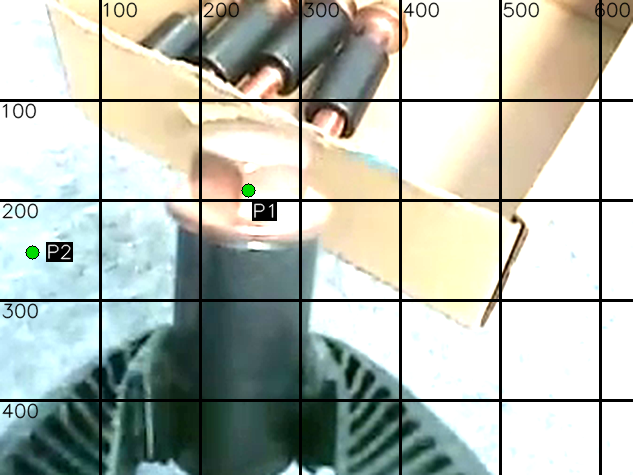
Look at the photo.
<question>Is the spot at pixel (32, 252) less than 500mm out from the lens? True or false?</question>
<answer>True</answer>
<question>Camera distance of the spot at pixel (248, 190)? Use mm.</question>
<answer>100mm</answer>
